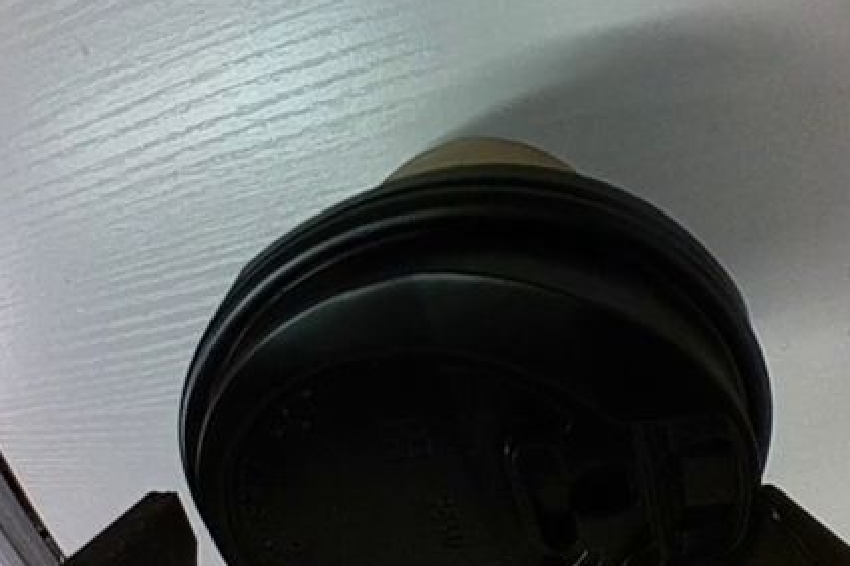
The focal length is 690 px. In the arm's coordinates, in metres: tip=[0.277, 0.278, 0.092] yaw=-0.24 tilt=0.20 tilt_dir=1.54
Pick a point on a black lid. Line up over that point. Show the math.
Black lid: at (476, 403)
Spot straight below the gripper: (460, 537)
Offset right in the picture ≈ 0.002 m
Offset up in the picture ≈ 0.028 m
Picture right, in the arm's axes = (cos(yaw), sin(yaw)) = (cos(-0.24), sin(-0.24)) = (0.971, -0.238)
Picture up, in the arm's axes = (-sin(yaw), cos(yaw)) = (0.238, 0.971)
Move = offset right * picture right + offset up * picture up = 0.002 * (0.971, -0.238) + 0.028 * (0.238, 0.971) = (0.009, 0.027) m
New position = tip + move = (0.277, 0.278) + (0.009, 0.027) = (0.286, 0.305) m
Length of the move = sqrt(0.009^2 + 0.027^2) = 0.028 m
Lined up before moving (within 0.02 m)? 0.028 >= 0.02, so no
